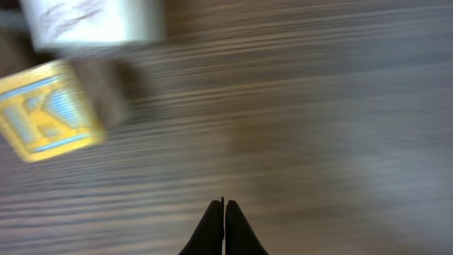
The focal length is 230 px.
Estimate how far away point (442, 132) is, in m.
0.12
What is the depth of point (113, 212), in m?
0.13
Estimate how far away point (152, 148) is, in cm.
11.7
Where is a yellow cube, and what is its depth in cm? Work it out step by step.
Pixel: (49, 121)
Opposite edges: (32, 68), (60, 153)
Apparent size = √((60 − 32)² + (153 − 68)²) = 89 px
Real size ≈ 3.0 cm
Distance = focal length × real size / apparent size = 230 × 3.0 / 89 = 7.8 cm
